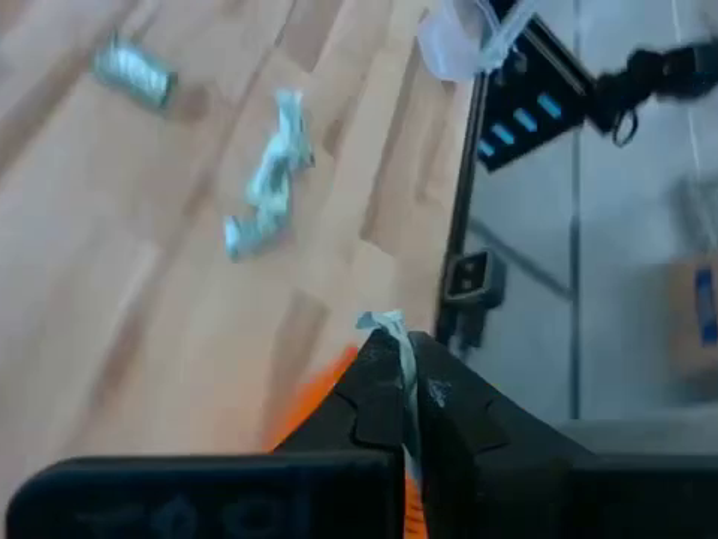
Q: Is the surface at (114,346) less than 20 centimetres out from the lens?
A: no
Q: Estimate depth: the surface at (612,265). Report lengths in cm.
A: 244.6
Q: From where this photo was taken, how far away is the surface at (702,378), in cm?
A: 239.9
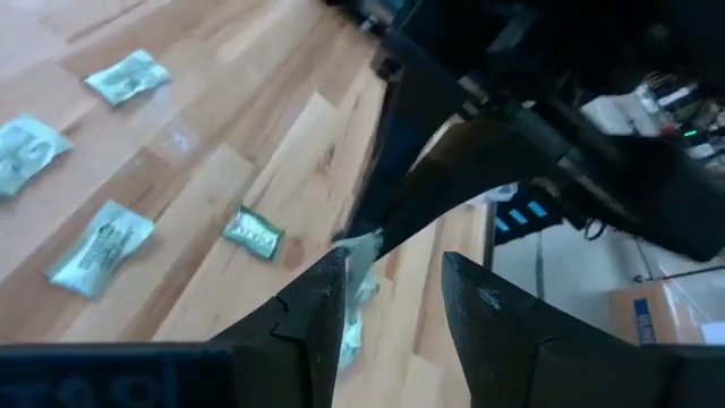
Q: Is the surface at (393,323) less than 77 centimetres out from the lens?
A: yes
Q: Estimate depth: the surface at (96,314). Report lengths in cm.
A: 23.0
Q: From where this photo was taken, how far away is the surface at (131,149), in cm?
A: 28.2
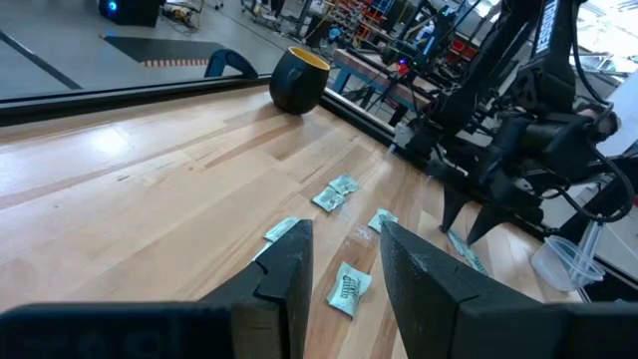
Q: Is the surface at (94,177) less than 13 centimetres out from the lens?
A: no
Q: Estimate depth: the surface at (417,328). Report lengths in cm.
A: 7.9
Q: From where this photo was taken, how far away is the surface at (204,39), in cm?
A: 317.2
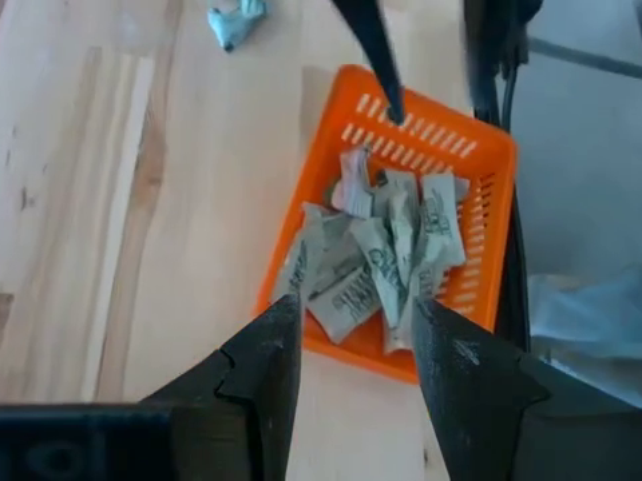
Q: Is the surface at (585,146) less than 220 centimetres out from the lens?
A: yes
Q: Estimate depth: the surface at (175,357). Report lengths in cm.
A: 22.4
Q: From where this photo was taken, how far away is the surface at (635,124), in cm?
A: 160.6
